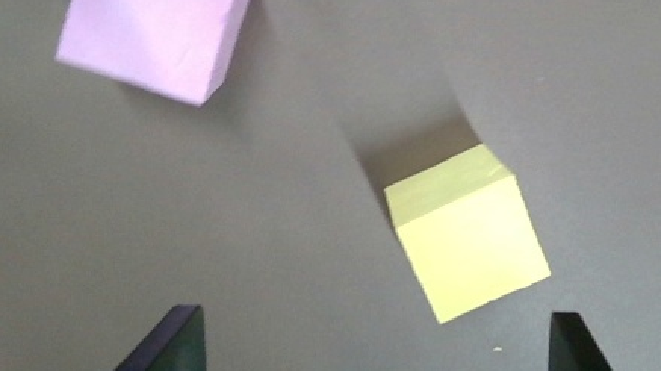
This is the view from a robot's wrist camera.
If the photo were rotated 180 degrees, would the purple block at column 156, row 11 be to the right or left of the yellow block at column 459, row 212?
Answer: Right.
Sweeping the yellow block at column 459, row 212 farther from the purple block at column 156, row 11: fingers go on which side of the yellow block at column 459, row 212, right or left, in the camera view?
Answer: Left.
